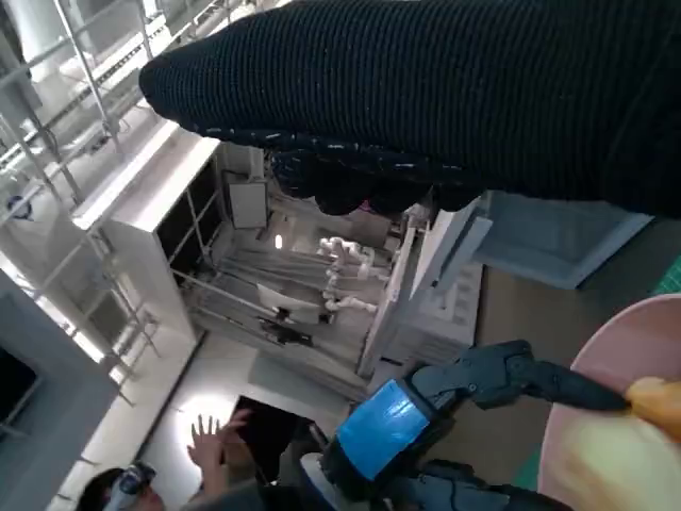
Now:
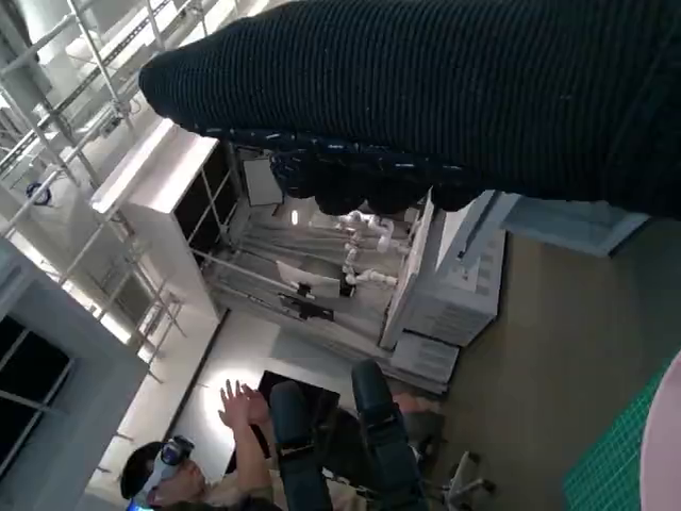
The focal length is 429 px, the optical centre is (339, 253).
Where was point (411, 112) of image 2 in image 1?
on the gripper
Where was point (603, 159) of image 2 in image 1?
on the gripper
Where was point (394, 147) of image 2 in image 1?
on the gripper
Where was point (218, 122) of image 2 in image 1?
on the gripper
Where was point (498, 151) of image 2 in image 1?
on the gripper
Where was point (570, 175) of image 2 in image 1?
on the gripper
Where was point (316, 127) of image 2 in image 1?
on the gripper
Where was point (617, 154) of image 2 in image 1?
on the gripper
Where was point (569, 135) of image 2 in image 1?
on the gripper
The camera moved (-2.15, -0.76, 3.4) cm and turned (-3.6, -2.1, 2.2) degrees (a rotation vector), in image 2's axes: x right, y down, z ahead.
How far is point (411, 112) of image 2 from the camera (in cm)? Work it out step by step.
Match in image 1: it moves with the camera, so can't triangulate
Depth ≈ 7.5 cm
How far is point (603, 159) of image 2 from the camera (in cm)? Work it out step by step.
Match in image 1: it moves with the camera, so can't triangulate
Depth ≈ 6.5 cm
